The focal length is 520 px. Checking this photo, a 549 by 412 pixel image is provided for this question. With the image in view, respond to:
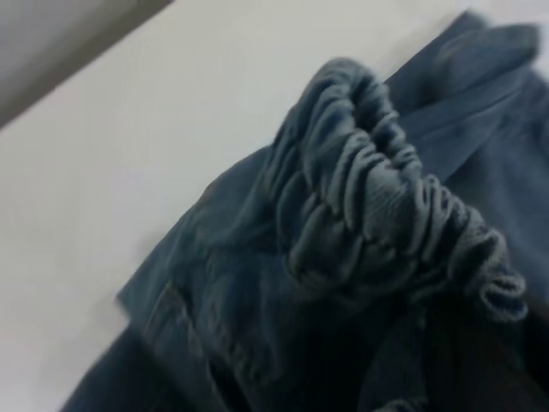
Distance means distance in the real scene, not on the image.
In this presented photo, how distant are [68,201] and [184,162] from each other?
0.070 meters

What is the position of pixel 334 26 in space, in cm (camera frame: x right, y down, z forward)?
(3.7, -12.7, 36.2)

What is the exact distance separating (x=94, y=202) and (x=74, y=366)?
0.299 feet

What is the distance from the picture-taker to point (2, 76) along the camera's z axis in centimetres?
32.4

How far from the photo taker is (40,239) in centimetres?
29.9

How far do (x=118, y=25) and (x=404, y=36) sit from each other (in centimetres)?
19.2

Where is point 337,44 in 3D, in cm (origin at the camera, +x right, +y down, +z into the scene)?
(3.9, -11.4, 35.7)

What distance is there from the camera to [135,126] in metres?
0.325

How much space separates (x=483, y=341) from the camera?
103 millimetres

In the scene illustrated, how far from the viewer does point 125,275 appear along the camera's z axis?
29.8 cm

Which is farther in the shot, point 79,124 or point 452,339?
point 79,124

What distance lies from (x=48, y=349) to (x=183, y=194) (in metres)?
0.111

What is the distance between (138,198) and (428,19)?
0.235 m

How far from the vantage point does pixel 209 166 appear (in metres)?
0.322

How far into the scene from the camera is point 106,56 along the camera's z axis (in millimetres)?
337

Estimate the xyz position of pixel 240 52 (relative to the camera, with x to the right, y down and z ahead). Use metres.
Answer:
(-0.026, -0.105, 0.347)

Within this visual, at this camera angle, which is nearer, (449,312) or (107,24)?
(449,312)

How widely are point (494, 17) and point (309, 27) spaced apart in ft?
0.444

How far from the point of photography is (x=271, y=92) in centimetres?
34.1

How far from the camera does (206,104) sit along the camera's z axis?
0.334 meters
